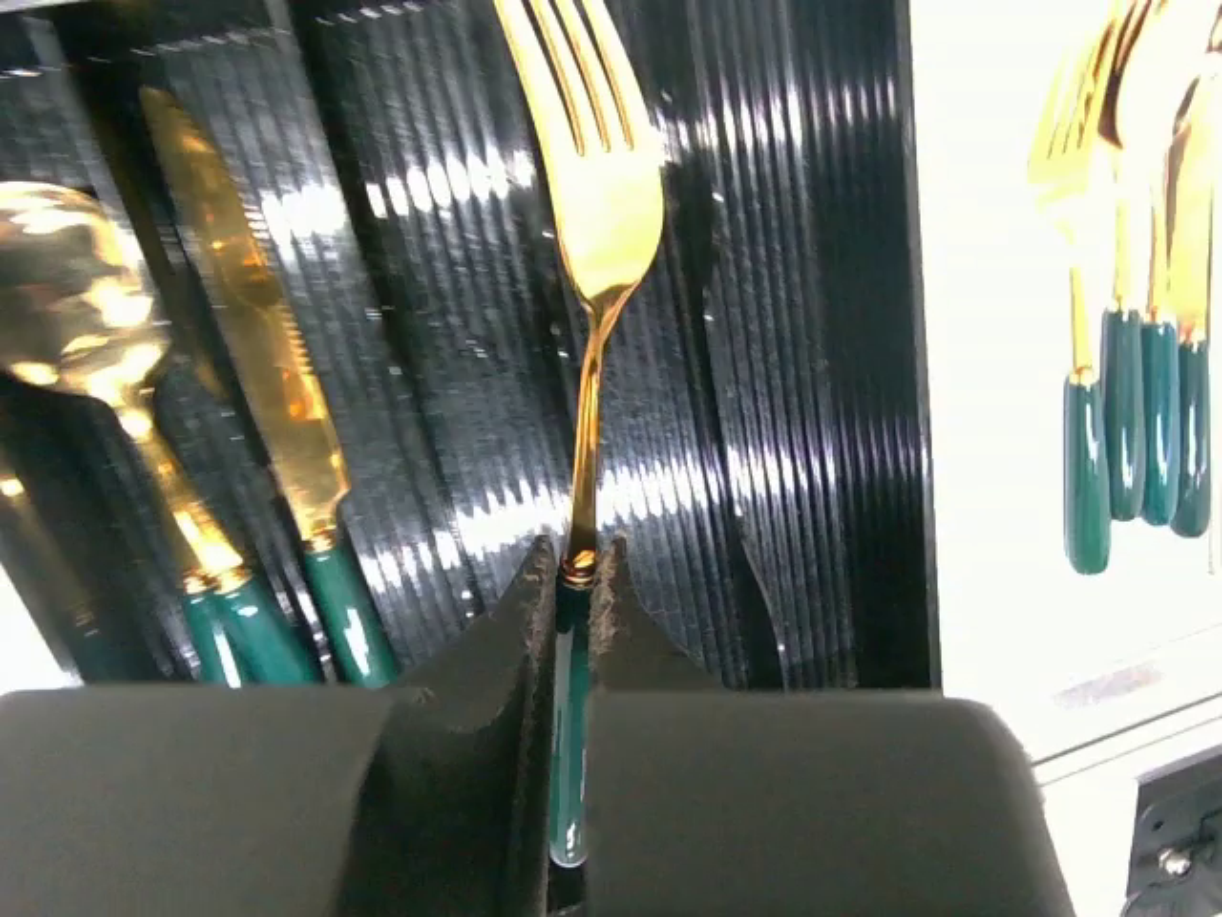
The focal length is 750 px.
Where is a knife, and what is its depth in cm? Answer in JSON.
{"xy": [281, 390], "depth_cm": 19.3}
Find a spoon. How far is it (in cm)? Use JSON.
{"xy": [86, 333], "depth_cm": 16.3}
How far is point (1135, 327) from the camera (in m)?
0.259
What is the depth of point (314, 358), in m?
0.195
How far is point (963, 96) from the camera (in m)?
0.221
